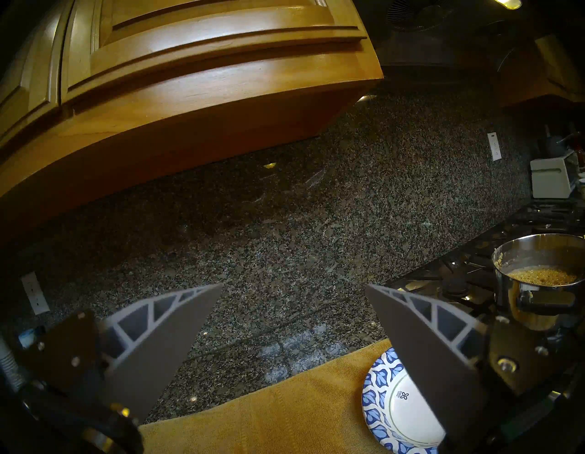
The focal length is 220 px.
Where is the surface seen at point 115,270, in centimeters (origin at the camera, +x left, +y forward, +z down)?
(42.0, 47.5, 10.2)

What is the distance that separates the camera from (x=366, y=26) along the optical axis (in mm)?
447

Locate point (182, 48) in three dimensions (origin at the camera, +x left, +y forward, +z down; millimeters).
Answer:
(128, 222, -210)

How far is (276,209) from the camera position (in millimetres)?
560

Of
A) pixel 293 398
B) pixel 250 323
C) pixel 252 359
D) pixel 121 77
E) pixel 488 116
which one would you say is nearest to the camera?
pixel 121 77

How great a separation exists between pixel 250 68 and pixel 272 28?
0.199 feet

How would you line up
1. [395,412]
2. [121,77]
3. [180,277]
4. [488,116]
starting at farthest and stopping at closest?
[488,116] > [180,277] > [395,412] > [121,77]

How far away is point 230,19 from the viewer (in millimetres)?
230

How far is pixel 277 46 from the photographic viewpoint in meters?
0.259

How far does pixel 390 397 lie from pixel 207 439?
11.50 inches

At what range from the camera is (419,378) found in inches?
2.75

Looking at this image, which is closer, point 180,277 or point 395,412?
point 395,412

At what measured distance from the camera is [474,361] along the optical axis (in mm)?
50

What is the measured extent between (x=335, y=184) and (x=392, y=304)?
531mm

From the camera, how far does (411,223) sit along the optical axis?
66.4 centimetres

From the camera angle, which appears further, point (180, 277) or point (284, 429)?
point (180, 277)

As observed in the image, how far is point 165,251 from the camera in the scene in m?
0.502

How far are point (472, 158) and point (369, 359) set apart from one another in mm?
790

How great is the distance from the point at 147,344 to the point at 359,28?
1.334 ft

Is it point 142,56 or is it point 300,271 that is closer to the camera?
point 142,56

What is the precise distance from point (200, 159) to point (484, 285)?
67.1cm

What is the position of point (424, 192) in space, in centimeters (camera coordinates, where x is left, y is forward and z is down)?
(-41.8, 66.8, -11.1)

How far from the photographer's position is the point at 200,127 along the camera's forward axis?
0.986 ft
